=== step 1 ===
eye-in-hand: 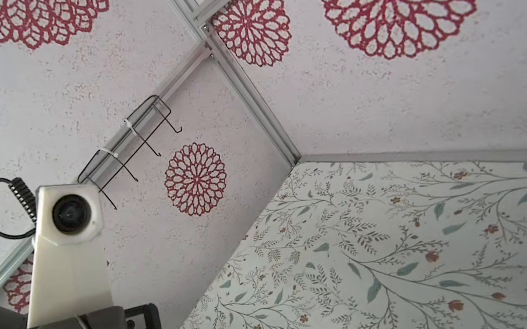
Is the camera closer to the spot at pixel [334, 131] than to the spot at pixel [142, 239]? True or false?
False
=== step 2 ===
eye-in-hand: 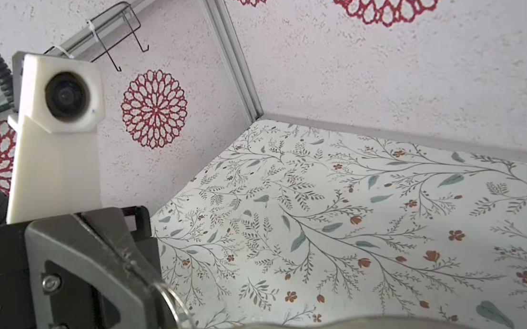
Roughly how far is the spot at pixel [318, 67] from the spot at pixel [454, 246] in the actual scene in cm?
39.7
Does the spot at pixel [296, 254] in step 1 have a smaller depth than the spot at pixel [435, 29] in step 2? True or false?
False
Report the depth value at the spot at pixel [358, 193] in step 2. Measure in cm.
55.7
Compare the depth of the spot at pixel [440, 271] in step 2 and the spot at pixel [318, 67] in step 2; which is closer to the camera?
spot at pixel [440, 271] in step 2
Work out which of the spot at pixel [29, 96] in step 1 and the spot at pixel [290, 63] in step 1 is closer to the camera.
spot at pixel [29, 96] in step 1
